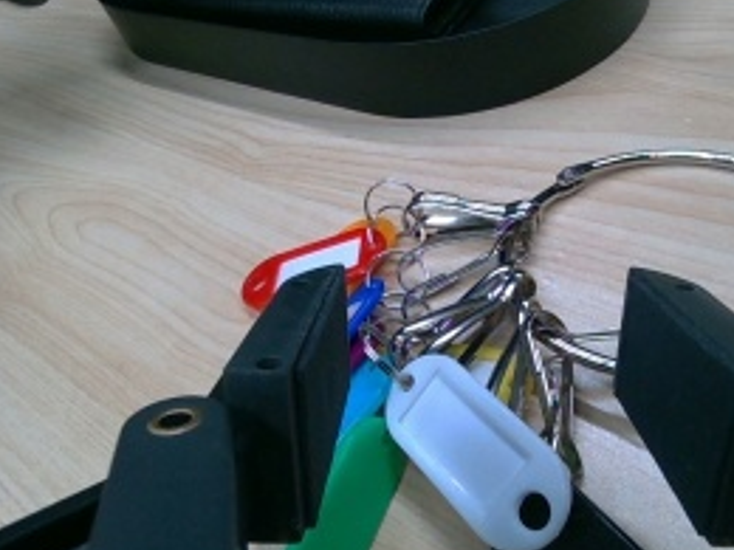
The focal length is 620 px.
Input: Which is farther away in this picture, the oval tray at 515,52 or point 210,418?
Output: The oval tray at 515,52
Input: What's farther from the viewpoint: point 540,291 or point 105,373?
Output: Point 105,373
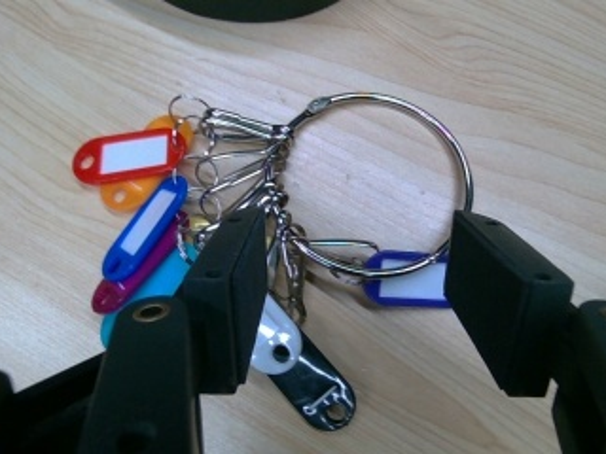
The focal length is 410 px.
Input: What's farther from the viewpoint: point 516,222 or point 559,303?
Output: Point 516,222
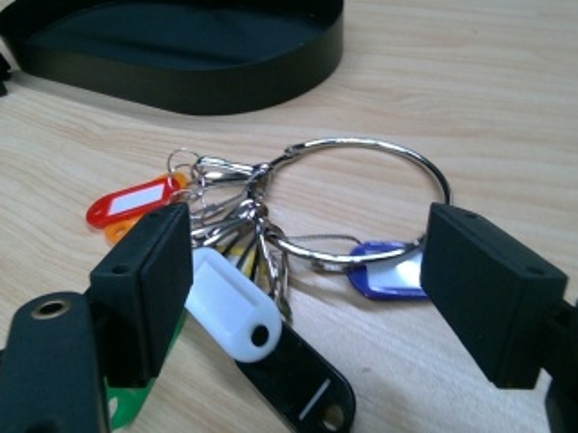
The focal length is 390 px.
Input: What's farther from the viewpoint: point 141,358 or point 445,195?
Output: Point 445,195
